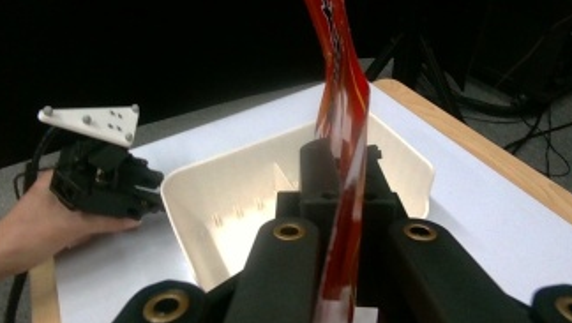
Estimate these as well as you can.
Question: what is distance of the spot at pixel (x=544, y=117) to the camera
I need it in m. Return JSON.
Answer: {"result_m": 1.51}

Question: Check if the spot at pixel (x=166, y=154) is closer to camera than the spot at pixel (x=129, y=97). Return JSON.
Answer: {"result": true}

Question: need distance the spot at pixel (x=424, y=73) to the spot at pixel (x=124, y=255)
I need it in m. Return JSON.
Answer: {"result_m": 1.39}

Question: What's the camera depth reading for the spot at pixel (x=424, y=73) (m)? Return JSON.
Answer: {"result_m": 1.51}

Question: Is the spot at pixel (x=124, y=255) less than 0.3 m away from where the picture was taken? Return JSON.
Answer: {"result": false}

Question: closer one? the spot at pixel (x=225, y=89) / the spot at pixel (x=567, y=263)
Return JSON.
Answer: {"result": "spot at pixel (x=567, y=263)"}

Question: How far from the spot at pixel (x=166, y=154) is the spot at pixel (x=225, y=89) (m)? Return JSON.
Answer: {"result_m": 0.89}

